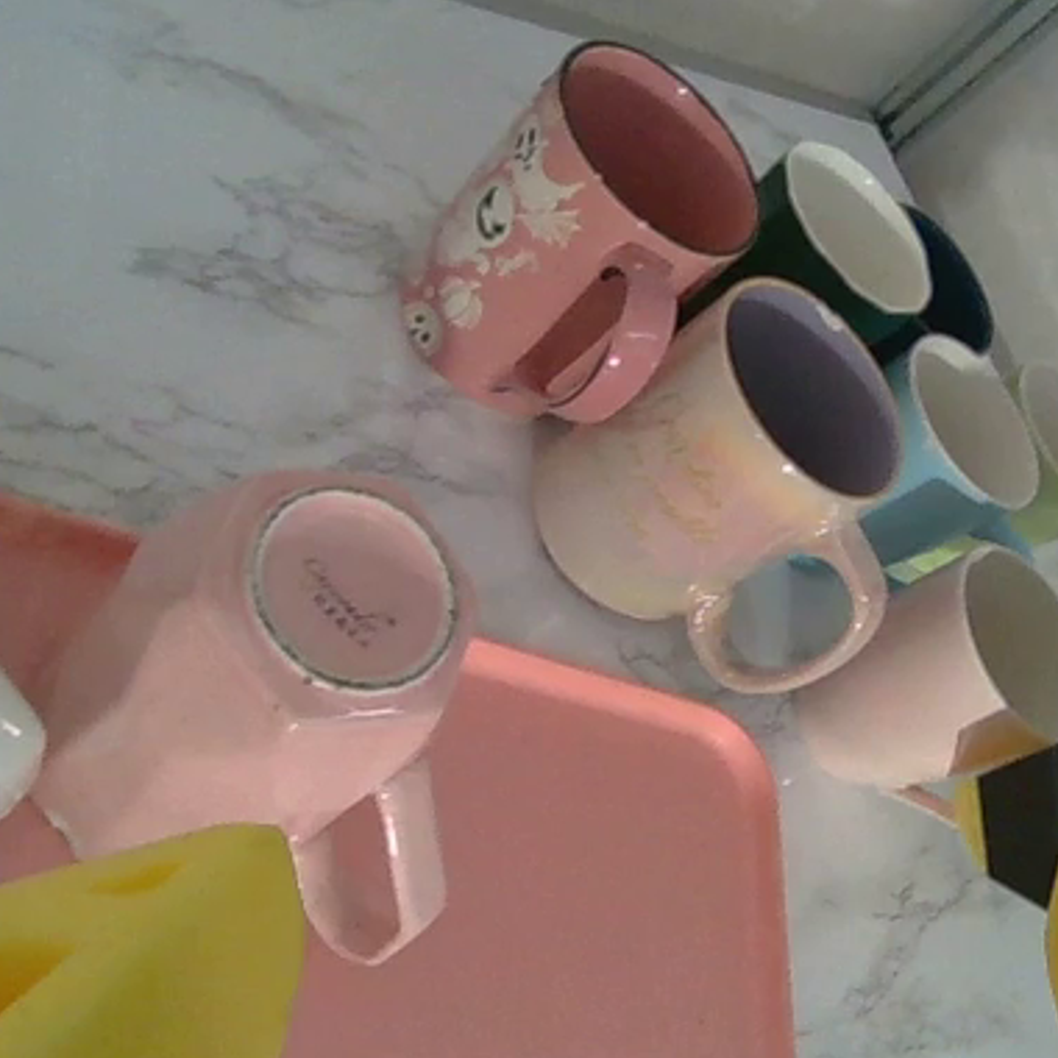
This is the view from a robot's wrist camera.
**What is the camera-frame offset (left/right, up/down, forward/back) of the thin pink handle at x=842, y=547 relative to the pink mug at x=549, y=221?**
9.7 cm right, 10.6 cm down, 1.6 cm forward

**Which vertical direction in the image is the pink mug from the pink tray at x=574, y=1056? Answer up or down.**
up

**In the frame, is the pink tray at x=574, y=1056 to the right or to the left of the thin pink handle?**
left

